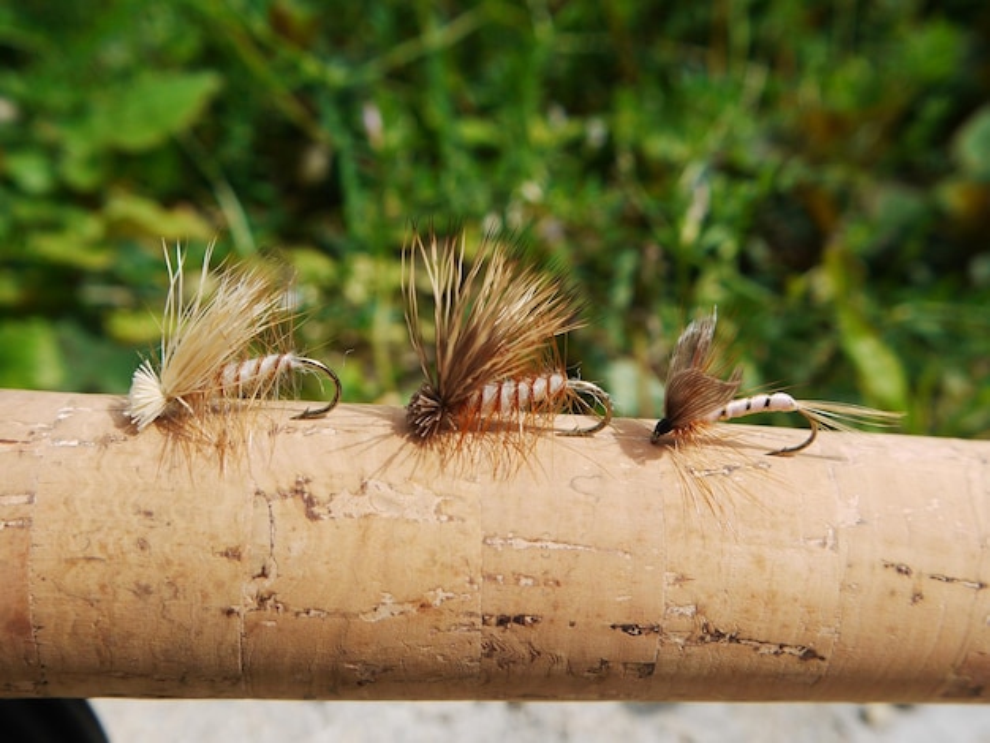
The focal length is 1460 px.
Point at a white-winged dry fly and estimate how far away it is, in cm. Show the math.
Position in the image: (219, 348)
Edge pixels: (130, 418), (285, 294)
Size in pixels = √((285 - 130)² + (418 - 294)²) = 198 px
Actual size ≈ 1.4 cm
Depth = focal length · actual size / size in pixels = 1460 · 1.4 / 198 = 10.3 cm
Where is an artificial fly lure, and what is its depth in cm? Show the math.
Position in the image: (720, 397)
Edge pixels: (666, 384), (887, 426)
Size in pixels = √((887 - 666)² + (426 - 384)²) = 225 px
Actual size ≈ 1.7 cm
Depth = focal length · actual size / size in pixels = 1460 · 1.7 / 225 = 11.0 cm
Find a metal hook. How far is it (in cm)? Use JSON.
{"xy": [336, 389], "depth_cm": 10.4}
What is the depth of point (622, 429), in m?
0.11
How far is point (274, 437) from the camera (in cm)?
10.1
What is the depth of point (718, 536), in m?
0.10
